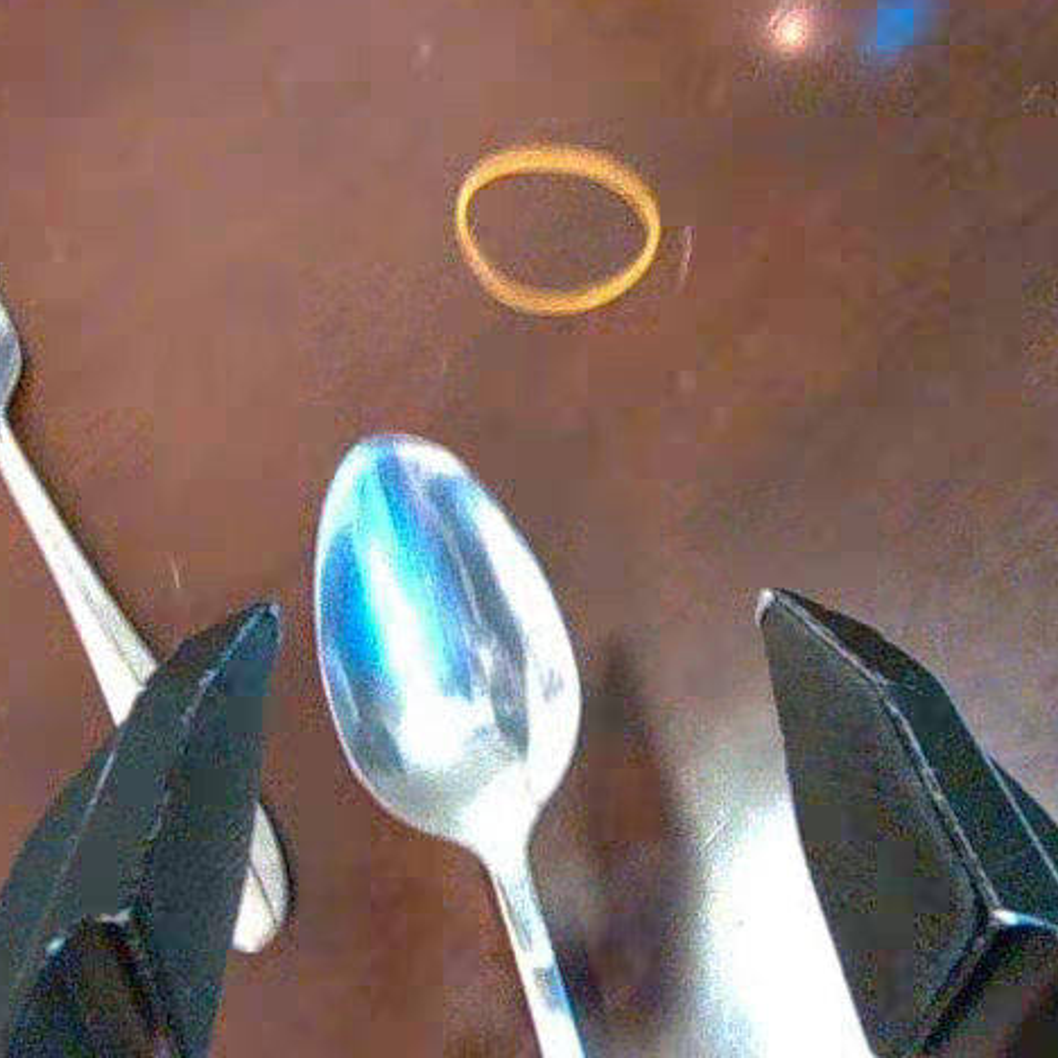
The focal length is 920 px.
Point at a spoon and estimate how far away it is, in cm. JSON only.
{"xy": [451, 674], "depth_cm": 13.9}
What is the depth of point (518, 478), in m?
0.170
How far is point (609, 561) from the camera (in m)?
0.162
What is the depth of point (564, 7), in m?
0.206
